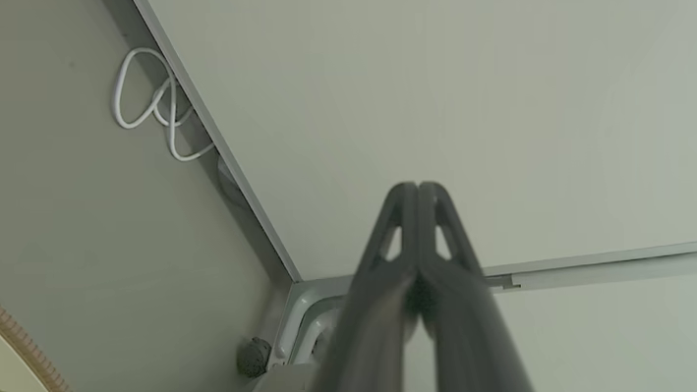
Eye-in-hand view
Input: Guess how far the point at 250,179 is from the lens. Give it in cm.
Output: It's about 88 cm away.
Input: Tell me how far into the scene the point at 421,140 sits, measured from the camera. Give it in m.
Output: 0.76 m or so.
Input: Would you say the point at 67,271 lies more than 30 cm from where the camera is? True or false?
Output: True
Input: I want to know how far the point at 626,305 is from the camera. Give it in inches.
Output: Its depth is about 35 in.
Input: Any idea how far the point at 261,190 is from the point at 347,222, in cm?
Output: ~16 cm
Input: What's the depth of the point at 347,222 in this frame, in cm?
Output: Around 90 cm.
